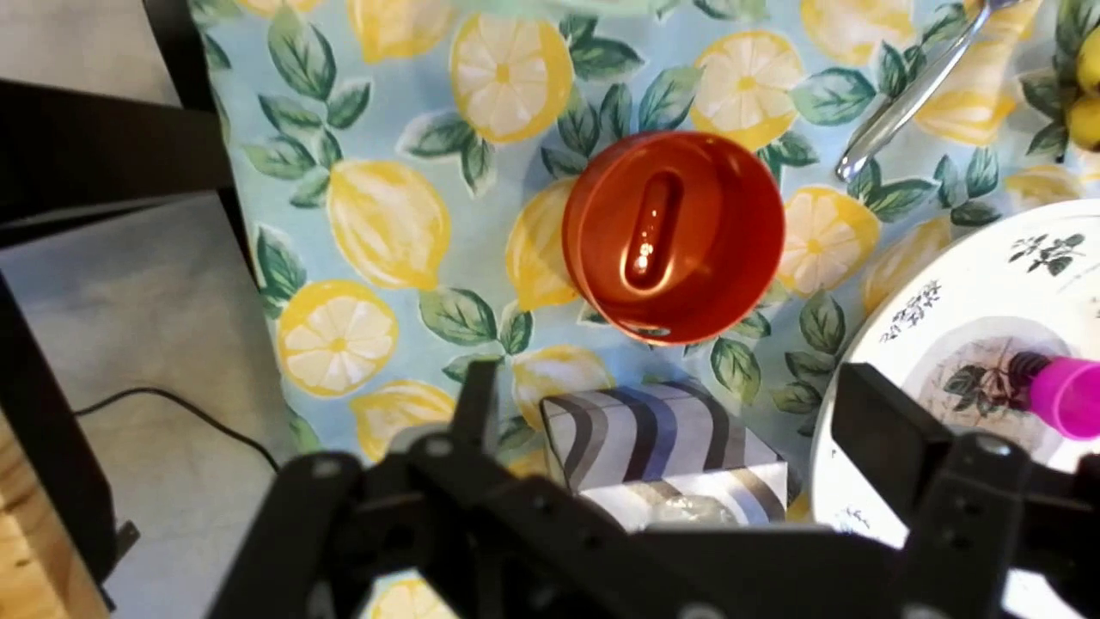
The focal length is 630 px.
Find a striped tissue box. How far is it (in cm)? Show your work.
Position in the image: (647, 432)
Edge pixels: (549, 446), (735, 419)
Size in the image = √((735 − 549)² + (446 − 419)²) = 188 px
Real size ≈ 11.1 cm
Depth = focal length × real size / size in the image = 630 × 11.1 / 188 = 37.2 cm
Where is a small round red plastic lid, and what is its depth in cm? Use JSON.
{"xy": [674, 209], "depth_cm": 40.2}
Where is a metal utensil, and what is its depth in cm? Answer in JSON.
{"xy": [876, 131], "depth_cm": 41.8}
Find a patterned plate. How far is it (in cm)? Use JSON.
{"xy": [994, 310], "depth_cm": 45.4}
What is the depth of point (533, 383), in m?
0.43
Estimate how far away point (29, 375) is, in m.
0.40
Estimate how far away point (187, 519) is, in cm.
119.8
